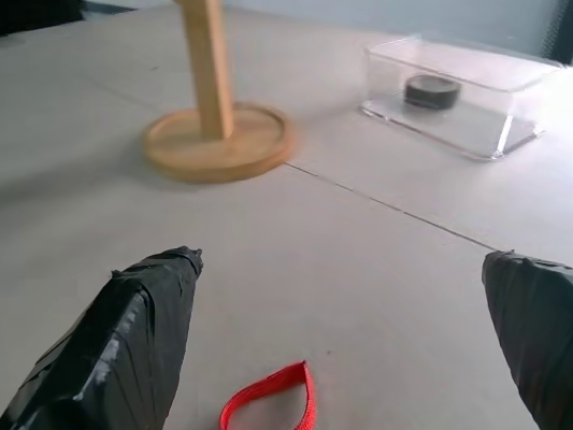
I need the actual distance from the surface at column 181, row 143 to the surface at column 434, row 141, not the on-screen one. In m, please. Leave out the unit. 0.210
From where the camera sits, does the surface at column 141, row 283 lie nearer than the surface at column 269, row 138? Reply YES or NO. YES.
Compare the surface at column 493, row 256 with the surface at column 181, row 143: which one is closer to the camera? surface at column 493, row 256
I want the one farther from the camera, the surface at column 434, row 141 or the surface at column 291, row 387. surface at column 434, row 141
